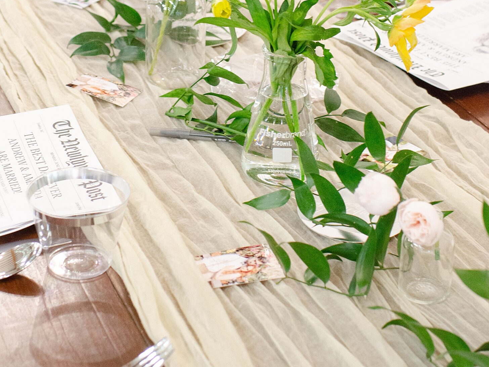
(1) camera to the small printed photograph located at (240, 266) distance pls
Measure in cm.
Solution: The depth is 122.9 cm.
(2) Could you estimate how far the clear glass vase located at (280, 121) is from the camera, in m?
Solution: Estimated at 1.336 m.
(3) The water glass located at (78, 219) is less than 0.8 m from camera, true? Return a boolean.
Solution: false
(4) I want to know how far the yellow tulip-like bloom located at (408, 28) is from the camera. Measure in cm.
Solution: About 124.1 cm.
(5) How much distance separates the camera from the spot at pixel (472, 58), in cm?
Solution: The spot at pixel (472, 58) sits about 161.1 cm away.
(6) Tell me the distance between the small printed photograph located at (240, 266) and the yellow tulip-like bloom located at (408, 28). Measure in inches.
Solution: 10.0 in
